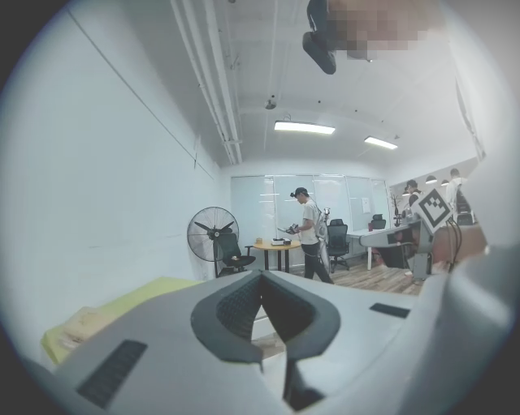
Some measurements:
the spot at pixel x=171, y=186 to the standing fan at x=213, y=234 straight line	0.83 metres.
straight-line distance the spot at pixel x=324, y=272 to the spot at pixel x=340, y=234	1.41 metres.
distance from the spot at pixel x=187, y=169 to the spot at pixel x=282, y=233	2.47 metres.
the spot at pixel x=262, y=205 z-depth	3.08 metres.
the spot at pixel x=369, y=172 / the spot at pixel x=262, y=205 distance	3.82 metres.
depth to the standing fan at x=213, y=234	1.64 metres.
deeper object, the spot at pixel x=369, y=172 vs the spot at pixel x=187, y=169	The spot at pixel x=369, y=172.
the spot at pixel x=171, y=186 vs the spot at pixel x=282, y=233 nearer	The spot at pixel x=171, y=186.
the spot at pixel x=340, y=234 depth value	2.66 metres.
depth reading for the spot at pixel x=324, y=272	1.69 metres.
